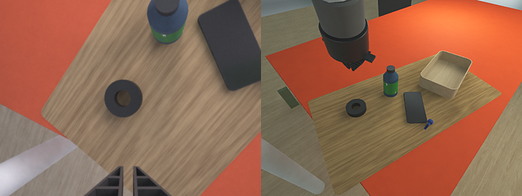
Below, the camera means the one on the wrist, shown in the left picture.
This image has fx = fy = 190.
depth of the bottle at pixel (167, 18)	9.5 in
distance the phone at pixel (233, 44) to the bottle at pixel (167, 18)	5.8 in
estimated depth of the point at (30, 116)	16.3 in
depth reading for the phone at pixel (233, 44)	12.4 in
